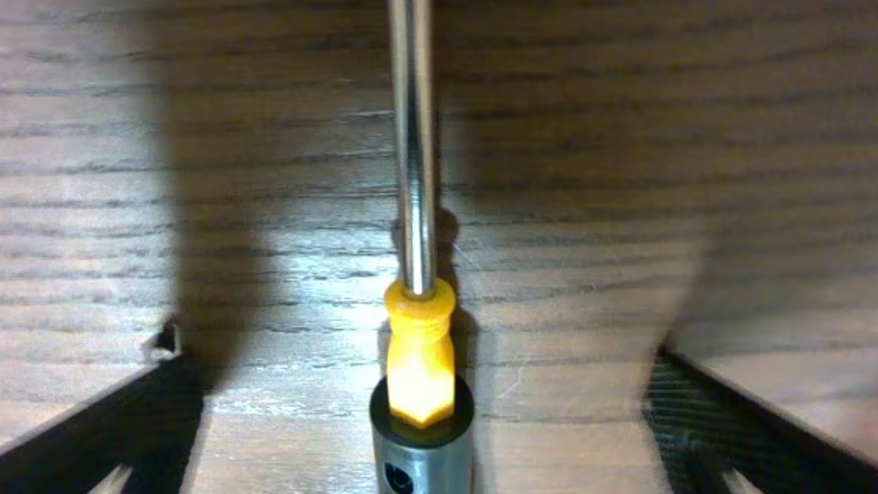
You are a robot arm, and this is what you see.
**Question:** my fingertips and the screwdriver at <422, 399>: how far apart? Answer in mm.
**Answer:** 17 mm

